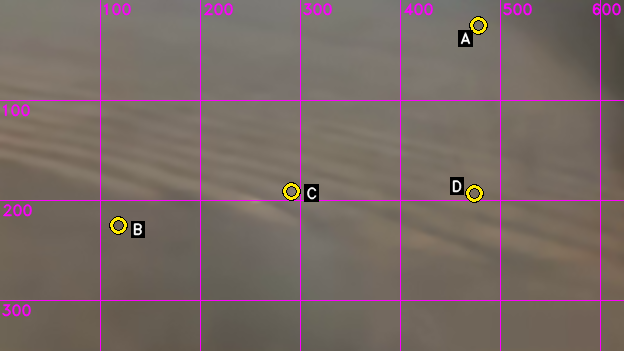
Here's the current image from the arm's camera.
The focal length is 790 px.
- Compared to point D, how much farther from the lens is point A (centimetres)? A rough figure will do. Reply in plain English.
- About 11 centimetres further away.
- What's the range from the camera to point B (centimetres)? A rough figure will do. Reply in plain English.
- The camera is 32 centimetres from point B.
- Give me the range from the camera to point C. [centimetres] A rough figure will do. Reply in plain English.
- Maybe 35 centimetres.
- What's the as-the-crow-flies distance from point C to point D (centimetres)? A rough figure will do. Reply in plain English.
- Roughly 8 centimetres in a straight line.
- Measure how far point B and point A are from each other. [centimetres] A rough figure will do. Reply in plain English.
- Best guess: 25 centimetres.
